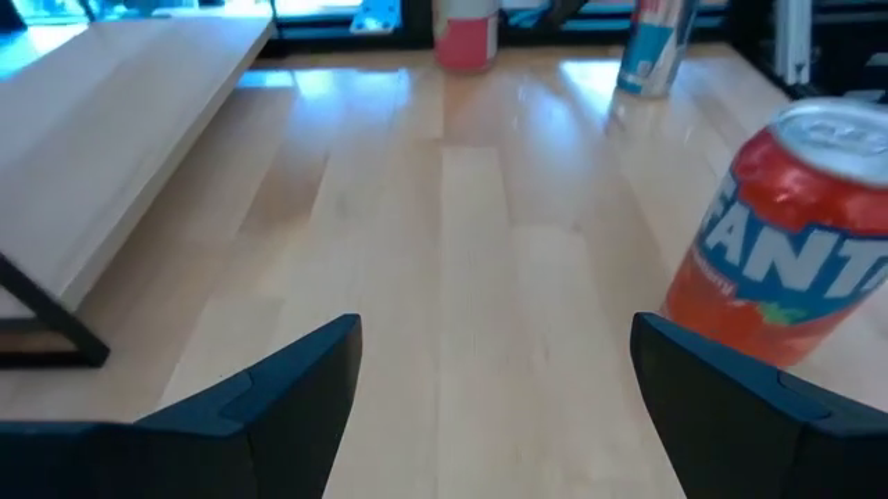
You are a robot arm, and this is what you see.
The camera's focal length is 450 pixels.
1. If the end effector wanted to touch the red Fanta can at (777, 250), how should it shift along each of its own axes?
It needs 0.109 m right, 0.002 m up and 0.056 m forward.
